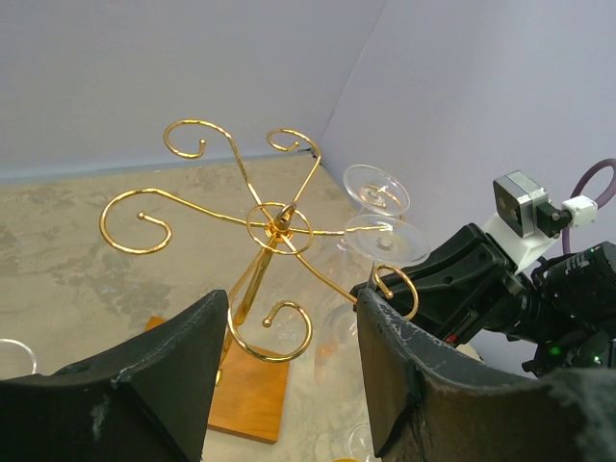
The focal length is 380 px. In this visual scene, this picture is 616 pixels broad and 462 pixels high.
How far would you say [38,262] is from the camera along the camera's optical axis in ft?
1.75

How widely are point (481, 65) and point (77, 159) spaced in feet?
2.48

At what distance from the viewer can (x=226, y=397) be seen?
1.619 feet

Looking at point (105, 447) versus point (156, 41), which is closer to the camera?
point (105, 447)

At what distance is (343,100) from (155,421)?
3.112 feet

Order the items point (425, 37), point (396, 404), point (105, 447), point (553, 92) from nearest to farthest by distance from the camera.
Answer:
point (105, 447) < point (396, 404) < point (553, 92) < point (425, 37)

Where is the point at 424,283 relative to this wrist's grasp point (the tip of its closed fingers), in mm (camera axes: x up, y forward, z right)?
(-16, 164, 102)

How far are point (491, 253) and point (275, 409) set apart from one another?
1.193ft

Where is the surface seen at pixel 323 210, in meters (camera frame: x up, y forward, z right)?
(0.055, 0.865, 0.025)

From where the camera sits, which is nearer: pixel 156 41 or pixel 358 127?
pixel 156 41

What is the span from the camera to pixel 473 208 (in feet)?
2.44

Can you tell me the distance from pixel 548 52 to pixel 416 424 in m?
0.73

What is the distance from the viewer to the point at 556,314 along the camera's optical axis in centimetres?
33.7

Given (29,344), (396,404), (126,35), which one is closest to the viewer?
(396,404)

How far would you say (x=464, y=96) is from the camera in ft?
2.34

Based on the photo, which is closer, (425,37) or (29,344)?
(29,344)

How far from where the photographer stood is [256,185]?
0.83 metres

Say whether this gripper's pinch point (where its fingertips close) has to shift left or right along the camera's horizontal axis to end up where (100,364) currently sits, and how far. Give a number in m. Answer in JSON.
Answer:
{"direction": "left", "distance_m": 0.035}

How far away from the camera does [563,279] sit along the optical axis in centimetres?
31.6

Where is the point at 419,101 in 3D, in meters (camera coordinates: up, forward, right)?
(0.280, 0.786, 0.224)

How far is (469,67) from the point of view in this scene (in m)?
0.70

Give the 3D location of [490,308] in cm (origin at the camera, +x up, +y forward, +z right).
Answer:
(-6.1, 30.6, 14.6)

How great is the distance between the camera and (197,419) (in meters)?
0.11

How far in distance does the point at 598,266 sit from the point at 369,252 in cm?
18.6

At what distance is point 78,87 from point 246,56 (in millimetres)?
295

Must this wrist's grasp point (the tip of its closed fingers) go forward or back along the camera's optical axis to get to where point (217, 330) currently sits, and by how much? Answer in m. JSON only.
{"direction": "back", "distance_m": 0.019}

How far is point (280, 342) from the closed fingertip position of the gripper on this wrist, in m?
0.48
